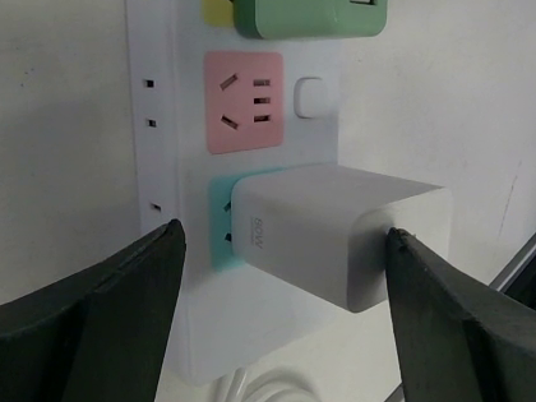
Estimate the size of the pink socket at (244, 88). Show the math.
True span ≈ 3.3 cm
Edges: (244, 52), (244, 151)
Span in the image = 151 - 52 = 99 px
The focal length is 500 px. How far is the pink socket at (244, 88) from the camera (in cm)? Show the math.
Depth = focal length · true span / span in the image = 500 · 3.3 / 99 = 16.7 cm
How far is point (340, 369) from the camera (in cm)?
28.5
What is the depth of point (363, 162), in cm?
26.8
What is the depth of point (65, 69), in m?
0.157
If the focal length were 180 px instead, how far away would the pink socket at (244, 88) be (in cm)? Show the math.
Depth = focal length · true span / span in the image = 180 · 3.3 / 99 = 6.0 cm
